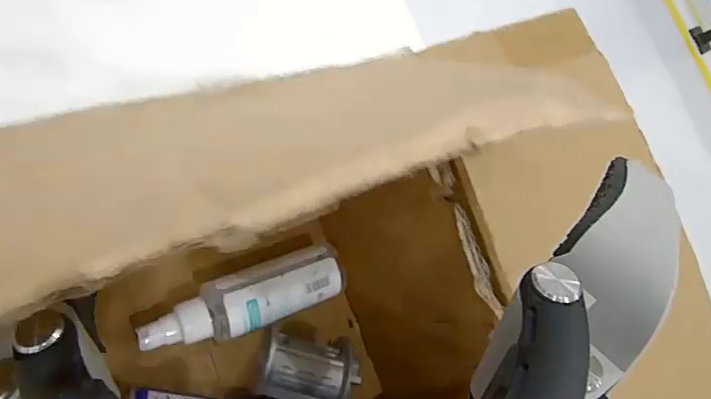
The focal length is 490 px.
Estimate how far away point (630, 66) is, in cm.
196.7
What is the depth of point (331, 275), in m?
0.341
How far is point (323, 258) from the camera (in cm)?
34.5
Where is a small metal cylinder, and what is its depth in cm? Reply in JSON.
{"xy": [308, 373], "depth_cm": 32.4}
